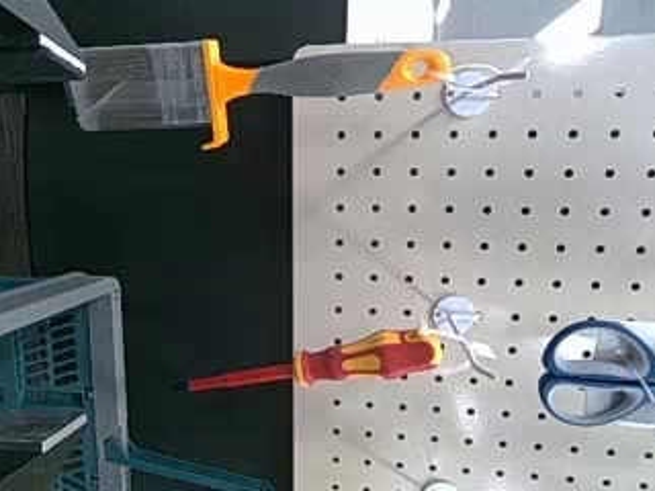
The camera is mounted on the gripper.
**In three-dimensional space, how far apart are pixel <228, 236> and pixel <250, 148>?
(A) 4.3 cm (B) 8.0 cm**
B

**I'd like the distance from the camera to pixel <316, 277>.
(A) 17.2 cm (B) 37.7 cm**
B

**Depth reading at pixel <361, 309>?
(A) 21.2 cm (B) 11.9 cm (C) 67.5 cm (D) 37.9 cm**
D

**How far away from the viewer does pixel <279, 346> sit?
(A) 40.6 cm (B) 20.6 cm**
A

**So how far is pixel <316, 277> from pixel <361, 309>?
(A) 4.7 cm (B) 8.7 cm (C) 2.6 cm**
A

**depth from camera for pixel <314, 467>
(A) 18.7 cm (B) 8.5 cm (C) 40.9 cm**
C

